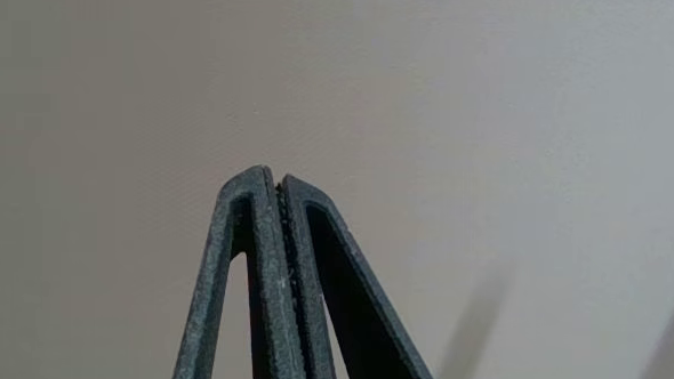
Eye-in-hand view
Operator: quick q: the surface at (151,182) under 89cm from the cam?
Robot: Yes.
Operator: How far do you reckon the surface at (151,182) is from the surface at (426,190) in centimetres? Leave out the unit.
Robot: 18
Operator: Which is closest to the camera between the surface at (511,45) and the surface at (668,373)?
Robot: surface at (511,45)
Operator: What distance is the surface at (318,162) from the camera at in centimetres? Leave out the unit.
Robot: 47
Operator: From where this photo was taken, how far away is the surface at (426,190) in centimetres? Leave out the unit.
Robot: 50
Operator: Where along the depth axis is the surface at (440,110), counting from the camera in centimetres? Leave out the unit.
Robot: 47
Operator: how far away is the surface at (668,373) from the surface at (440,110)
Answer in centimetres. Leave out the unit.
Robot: 32
